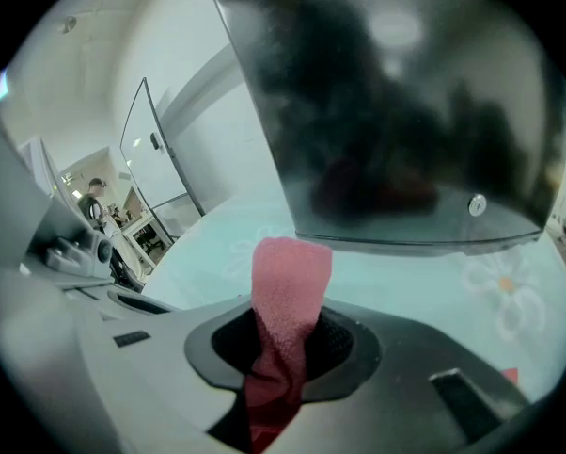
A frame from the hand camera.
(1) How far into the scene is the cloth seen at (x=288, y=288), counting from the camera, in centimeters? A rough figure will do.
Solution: The camera is 7 cm from the cloth seen at (x=288, y=288).
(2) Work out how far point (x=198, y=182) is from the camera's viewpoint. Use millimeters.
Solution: About 1118 mm from the camera.
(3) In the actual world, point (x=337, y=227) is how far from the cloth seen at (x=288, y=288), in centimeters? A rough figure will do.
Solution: Looks like 11 cm.
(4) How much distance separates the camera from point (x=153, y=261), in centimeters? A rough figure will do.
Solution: 197 cm, roughly.
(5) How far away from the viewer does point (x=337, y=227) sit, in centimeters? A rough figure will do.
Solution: 15 cm from the camera.
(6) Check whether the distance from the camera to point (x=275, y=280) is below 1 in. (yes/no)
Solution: No
